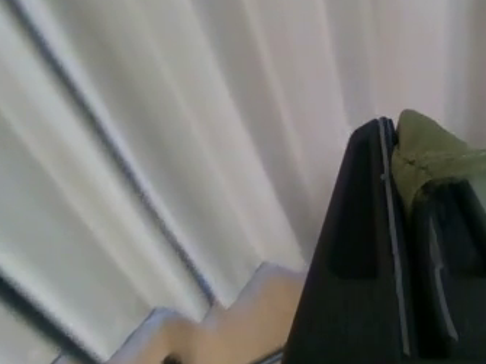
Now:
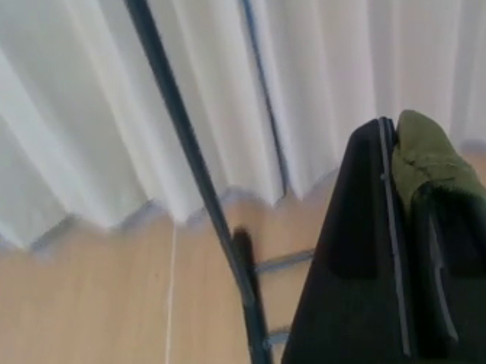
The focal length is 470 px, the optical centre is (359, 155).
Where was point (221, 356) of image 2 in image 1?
out of view
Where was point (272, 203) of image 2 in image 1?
[198, 321]
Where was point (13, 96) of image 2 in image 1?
out of view
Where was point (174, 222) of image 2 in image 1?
[98, 362]
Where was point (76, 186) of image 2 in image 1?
out of view
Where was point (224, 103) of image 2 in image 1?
[120, 239]
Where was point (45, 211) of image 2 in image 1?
out of view
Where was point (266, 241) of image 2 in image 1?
out of view
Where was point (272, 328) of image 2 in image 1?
out of view
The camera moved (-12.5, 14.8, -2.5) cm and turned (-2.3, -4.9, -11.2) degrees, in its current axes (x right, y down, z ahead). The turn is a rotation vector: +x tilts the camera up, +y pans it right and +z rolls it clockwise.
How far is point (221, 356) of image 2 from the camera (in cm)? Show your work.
Same point in image 1: out of view, so can't triangulate
Depth by eye ≈ 91.8 cm
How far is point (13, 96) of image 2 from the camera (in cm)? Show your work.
Same point in image 1: out of view, so can't triangulate
Depth by eye ≈ 84.3 cm
